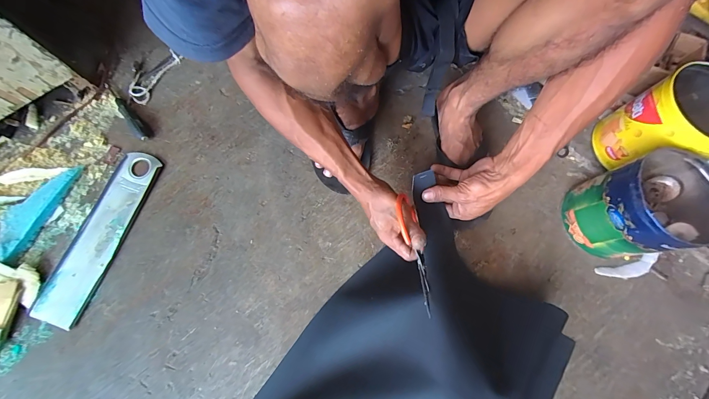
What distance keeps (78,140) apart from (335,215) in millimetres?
500

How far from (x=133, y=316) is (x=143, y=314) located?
1.5 centimetres

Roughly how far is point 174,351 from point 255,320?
133 millimetres

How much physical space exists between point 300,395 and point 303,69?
432mm

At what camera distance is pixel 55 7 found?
692 millimetres

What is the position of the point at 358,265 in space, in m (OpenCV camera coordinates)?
(0.008, 0.117, 0.536)

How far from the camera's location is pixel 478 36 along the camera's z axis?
0.402 meters

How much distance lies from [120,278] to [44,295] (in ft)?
0.367

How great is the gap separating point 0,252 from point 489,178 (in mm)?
766

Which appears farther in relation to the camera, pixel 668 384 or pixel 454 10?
pixel 668 384

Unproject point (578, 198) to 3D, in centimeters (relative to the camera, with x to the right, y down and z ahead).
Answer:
(40.6, -0.3, 55.3)

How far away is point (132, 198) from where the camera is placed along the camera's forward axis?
54.6 centimetres

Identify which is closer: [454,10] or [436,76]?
[454,10]

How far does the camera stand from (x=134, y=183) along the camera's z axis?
0.552m

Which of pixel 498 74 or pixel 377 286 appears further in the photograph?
pixel 377 286

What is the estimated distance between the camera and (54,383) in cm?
46.6

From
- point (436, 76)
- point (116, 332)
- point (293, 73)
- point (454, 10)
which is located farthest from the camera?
point (116, 332)

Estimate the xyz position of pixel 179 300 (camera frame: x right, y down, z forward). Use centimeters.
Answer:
(-29.3, 16.9, 51.0)

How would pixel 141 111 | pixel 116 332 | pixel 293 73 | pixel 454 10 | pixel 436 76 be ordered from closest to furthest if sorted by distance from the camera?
pixel 293 73 → pixel 454 10 → pixel 436 76 → pixel 116 332 → pixel 141 111

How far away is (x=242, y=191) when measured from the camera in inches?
22.28

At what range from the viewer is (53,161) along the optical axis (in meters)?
0.558

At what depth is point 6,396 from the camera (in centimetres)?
45.8

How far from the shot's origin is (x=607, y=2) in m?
0.244
